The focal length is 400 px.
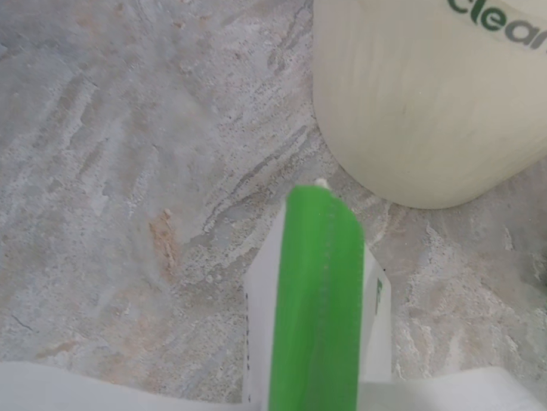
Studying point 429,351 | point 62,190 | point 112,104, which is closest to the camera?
point 429,351

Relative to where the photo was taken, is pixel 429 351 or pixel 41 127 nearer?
pixel 429 351

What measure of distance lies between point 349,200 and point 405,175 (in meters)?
0.075

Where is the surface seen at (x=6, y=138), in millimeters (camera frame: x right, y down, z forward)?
(-221, -52, 399)

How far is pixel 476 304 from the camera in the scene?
336 millimetres

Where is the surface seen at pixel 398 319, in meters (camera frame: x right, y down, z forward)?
(0.112, 0.095, 0.334)

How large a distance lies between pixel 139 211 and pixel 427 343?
27.3 centimetres

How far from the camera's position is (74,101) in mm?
408

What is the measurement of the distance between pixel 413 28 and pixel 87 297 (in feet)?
1.012

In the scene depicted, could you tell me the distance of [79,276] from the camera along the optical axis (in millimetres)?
359

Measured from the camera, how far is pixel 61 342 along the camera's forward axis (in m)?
0.344

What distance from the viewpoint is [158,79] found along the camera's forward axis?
0.414 m

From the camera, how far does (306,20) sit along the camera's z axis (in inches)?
16.98

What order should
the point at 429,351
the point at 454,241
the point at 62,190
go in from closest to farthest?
the point at 429,351 → the point at 454,241 → the point at 62,190

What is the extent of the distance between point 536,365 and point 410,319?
0.124 m

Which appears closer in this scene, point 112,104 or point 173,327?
point 173,327

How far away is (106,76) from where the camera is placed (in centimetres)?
41.5

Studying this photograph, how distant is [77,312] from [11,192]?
0.112m

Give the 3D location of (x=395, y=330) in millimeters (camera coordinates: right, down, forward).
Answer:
(108, 103, 331)

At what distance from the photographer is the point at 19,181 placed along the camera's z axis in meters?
0.386

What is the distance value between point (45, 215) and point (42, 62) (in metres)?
0.139

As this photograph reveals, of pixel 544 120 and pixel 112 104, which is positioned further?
pixel 112 104

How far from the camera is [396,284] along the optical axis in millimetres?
344
